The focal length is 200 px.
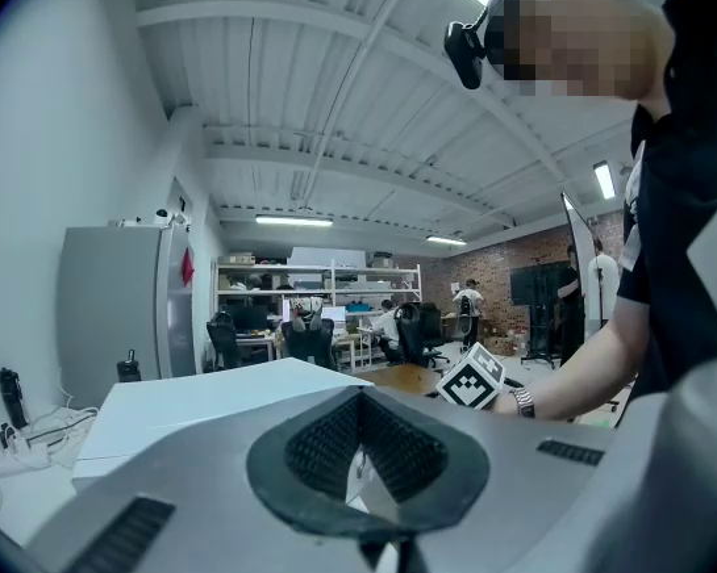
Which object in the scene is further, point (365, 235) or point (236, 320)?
point (365, 235)

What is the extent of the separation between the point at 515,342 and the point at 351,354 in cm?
340.7

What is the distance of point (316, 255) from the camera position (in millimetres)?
4350

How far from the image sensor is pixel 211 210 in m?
2.59

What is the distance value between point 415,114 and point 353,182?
130.8 cm

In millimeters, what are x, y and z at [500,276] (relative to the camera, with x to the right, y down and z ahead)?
(3265, -244, 4021)

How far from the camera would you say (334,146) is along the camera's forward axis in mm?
1967

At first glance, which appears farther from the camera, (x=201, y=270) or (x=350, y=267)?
(x=350, y=267)

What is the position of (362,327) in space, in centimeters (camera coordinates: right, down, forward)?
(7.1, 74.0, 349.2)

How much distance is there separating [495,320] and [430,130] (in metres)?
4.20

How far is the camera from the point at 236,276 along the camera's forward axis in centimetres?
328.2

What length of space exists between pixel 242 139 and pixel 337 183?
1384mm

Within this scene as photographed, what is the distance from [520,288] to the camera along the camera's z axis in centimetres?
314.5

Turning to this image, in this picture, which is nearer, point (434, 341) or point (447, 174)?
point (447, 174)

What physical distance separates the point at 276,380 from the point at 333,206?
3.46 meters

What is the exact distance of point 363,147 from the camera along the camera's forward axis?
200.5cm

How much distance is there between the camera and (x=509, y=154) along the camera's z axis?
1.86 meters

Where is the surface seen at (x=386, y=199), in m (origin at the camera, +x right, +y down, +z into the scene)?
(0.464, -1.478, 3.193)

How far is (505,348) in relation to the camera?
11.283 ft

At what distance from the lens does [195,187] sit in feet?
4.87

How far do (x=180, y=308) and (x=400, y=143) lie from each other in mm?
2455

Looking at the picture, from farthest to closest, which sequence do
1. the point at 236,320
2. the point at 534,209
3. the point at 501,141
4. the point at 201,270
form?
the point at 534,209
the point at 236,320
the point at 201,270
the point at 501,141

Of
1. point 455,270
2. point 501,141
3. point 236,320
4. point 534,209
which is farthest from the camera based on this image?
point 455,270
